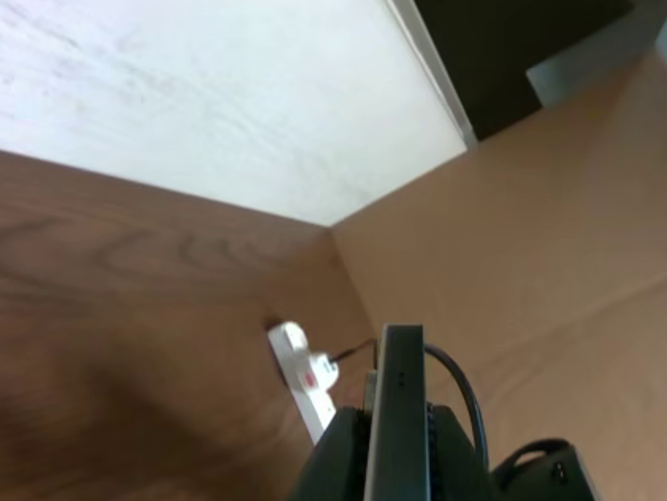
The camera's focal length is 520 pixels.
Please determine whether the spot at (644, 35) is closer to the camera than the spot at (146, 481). No
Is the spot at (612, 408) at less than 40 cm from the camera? No
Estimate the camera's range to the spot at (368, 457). About 8.1 cm
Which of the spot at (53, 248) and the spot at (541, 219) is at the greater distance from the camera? The spot at (541, 219)
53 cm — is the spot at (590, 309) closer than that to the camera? No
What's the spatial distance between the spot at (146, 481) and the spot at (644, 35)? About 110.6 cm
